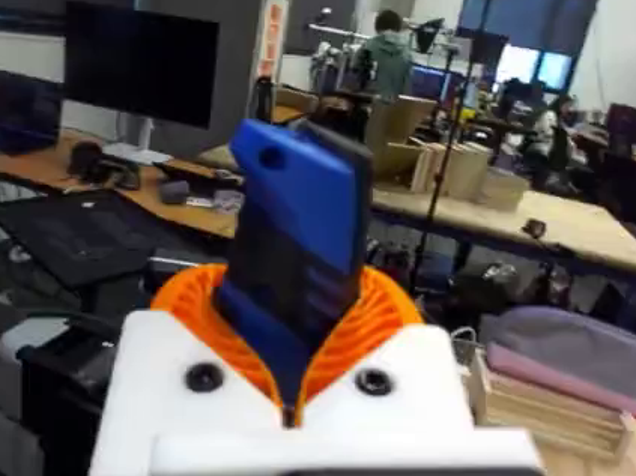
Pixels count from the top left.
(1) Pixel column 169, row 2 or pixel column 394, row 68: which one is farther away from the camera?
Solution: pixel column 394, row 68
(2) What's the depth of pixel column 301, row 102 in this frame, in metres? Leave out the unit.
Solution: 3.80
(3) Estimate how far from the lens pixel column 104, row 98 is. In metres, please. Leave out the unit.
Solution: 1.84
(4) Pixel column 47, row 260 — depth, in metres? Leave out the unit.
Solution: 0.85
(5) I'd like the distance from the camera to pixel column 175, row 201. In metres, please. Leave out the unit.
Solution: 1.51
(6) Depth of pixel column 235, row 101 from the viewer, in metres? Leave out the unit.
Solution: 2.81
(7) How far apart, point to point, are pixel column 104, row 98 and pixel column 175, row 201, in metres? Leave out the unit.
Solution: 0.61
(8) Pixel column 169, row 2 and pixel column 235, row 101: distance, in metres? Leave out the unit.
Solution: 0.60
